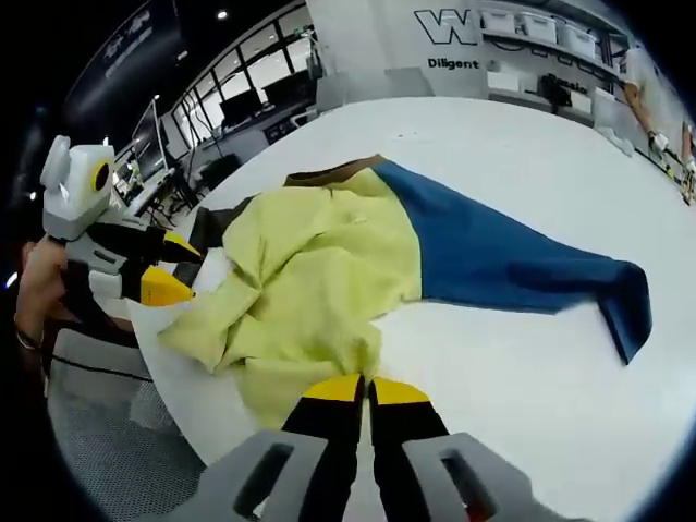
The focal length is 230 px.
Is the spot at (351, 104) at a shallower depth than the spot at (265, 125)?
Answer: yes
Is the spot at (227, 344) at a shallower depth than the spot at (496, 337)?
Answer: no
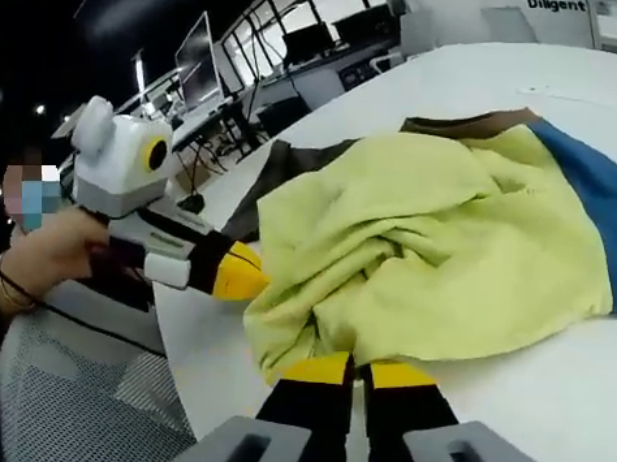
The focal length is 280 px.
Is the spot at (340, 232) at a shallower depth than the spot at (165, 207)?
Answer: yes
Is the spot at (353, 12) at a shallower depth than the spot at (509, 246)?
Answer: no
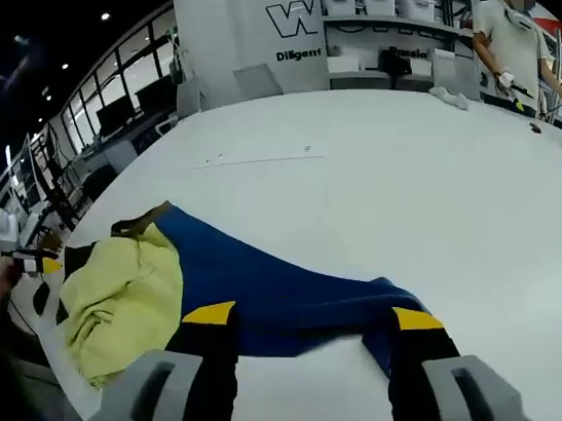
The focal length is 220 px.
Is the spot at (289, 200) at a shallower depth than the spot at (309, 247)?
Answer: no
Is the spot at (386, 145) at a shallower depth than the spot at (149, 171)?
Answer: yes
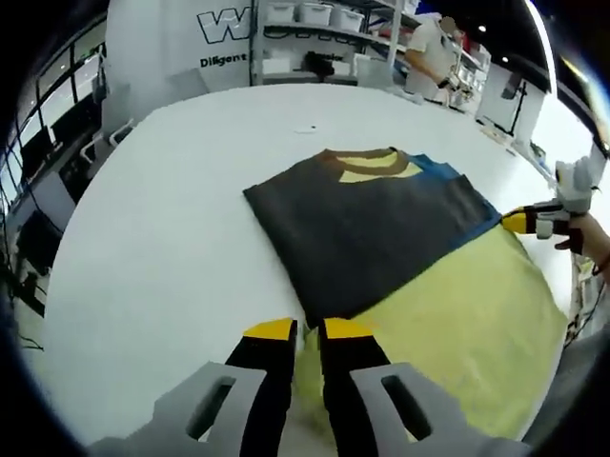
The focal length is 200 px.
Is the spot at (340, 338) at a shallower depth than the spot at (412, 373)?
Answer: no
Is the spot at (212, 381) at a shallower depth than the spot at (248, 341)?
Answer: yes
